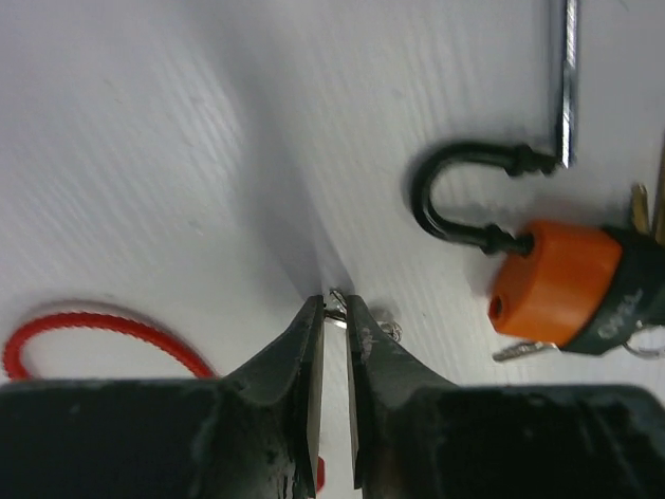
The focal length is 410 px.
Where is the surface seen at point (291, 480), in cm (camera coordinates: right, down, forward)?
(-0.7, 3.8, 6.8)

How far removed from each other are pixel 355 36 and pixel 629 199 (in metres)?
0.104

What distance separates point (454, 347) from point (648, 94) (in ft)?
0.350

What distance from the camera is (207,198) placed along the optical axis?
12.4 cm

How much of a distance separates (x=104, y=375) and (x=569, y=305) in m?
0.172

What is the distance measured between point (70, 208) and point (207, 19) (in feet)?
0.228

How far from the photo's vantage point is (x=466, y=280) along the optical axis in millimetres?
147

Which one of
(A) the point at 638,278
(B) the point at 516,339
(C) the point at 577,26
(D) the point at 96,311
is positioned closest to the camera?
(C) the point at 577,26

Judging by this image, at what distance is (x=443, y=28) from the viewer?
0.335ft

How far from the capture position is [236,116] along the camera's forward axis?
0.366 feet

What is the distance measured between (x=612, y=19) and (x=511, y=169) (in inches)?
1.72

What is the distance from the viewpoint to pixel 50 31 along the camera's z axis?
98 millimetres

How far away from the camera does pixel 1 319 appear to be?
0.476 ft

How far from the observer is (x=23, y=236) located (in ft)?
0.419

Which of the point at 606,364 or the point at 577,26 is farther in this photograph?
the point at 606,364

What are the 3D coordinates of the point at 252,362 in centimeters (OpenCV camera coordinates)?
(-1.7, 2.4, 8.8)

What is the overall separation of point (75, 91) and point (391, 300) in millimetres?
115

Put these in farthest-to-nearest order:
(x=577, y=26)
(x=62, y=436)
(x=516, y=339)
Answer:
1. (x=516, y=339)
2. (x=577, y=26)
3. (x=62, y=436)

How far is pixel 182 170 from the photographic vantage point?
0.390 ft

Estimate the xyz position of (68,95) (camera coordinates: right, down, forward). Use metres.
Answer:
(-0.068, -0.040, 0.106)

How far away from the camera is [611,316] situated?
0.129 metres

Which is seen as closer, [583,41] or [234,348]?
[583,41]

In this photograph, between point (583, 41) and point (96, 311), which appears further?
point (96, 311)
